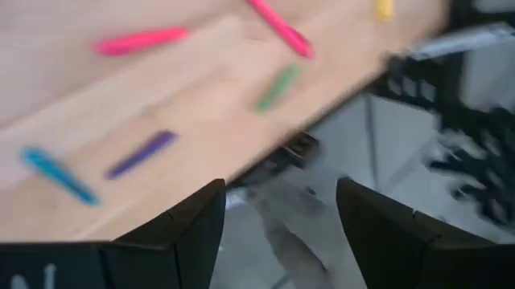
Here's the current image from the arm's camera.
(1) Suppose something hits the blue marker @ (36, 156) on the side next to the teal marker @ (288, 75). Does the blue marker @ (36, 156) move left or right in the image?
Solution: left
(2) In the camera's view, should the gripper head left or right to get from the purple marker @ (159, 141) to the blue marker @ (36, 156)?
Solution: left
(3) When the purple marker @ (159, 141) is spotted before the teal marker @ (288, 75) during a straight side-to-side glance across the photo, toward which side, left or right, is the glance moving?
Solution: right
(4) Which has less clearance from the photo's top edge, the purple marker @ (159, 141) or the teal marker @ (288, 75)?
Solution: the teal marker
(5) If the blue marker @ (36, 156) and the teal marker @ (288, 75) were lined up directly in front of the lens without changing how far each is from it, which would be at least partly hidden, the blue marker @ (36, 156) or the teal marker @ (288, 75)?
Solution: the teal marker
